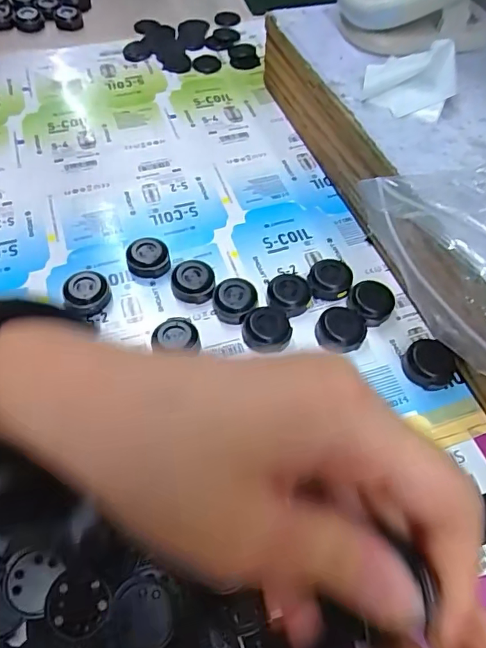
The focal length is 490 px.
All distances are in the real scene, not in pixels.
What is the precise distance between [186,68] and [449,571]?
1.712 feet

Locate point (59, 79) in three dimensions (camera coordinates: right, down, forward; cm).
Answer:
(-18.2, -24.3, 48.5)

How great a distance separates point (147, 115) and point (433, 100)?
25.2 cm

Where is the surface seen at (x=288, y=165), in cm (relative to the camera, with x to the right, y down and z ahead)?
(3.9, -13.5, 41.7)

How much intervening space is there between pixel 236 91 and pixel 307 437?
45.3 cm

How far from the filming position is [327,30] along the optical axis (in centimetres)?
41.7

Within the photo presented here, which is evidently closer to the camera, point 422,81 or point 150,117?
point 422,81

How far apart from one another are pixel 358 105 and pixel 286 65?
0.375 feet

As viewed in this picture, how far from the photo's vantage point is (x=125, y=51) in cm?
51.4

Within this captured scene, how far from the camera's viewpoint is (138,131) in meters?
0.441

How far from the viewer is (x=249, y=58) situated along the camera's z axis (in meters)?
0.509

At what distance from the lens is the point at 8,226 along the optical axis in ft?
1.222

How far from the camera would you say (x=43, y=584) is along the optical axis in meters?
0.225

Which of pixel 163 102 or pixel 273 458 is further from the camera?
pixel 163 102

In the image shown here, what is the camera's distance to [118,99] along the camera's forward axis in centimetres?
47.2

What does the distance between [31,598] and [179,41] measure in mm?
530

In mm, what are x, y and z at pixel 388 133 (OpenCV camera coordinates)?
(102, -132, 340)

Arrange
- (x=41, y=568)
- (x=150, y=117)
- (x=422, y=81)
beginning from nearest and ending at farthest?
(x=41, y=568), (x=422, y=81), (x=150, y=117)

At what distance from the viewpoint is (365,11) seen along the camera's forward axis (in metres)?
0.399

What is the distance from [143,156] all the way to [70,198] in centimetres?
7.7

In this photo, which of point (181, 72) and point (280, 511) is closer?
point (280, 511)

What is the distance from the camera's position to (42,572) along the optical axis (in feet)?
0.744

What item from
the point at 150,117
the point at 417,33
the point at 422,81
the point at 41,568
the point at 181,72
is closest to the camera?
the point at 41,568
